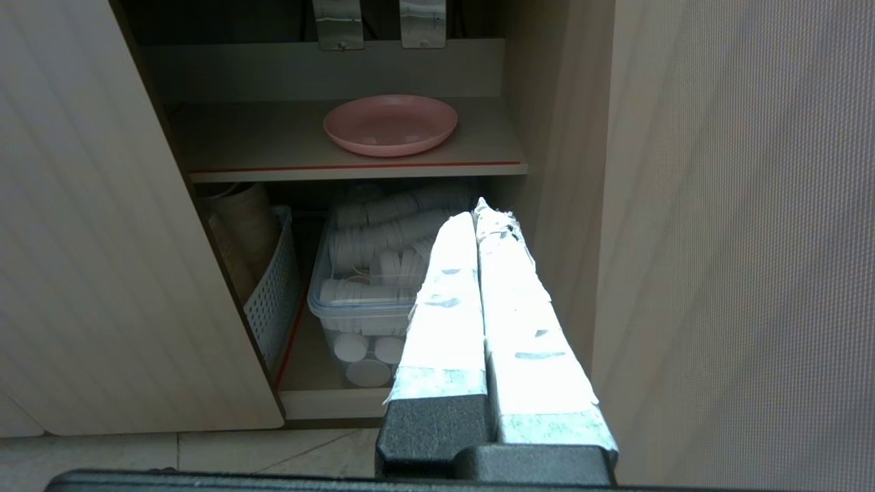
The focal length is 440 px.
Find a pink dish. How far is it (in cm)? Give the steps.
Position in the image: (381, 125)
Edges: (323, 126), (455, 126)
Apparent span = 455 − 323 = 132 px
Physical span ≈ 19.5 cm
Depth = focal length × physical span / apparent span = 440 × 19.5 / 132 = 65.0 cm
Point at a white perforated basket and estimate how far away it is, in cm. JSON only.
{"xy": [275, 299], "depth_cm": 83.0}
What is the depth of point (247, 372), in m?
0.672
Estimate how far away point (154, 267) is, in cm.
53.3
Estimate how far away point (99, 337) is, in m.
0.610
